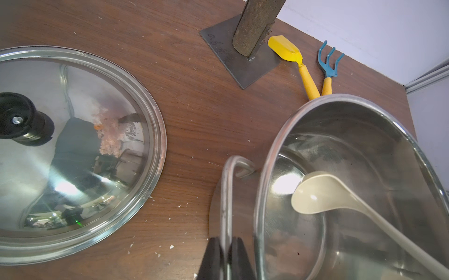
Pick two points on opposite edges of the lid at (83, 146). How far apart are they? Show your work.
True size ~ 27.3 cm
Edges: (83, 52), (83, 248)
Apparent size = 248 - 52 = 196 px
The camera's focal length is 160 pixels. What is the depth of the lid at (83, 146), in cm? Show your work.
Depth = focal length * true size / apparent size = 160 * 27.3 / 196 = 22.3 cm
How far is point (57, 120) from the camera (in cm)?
21.7
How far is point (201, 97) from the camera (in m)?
0.320
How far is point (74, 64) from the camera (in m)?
0.243
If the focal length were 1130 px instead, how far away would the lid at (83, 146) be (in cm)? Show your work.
Depth = focal length * true size / apparent size = 1130 * 27.3 / 196 = 157.4 cm
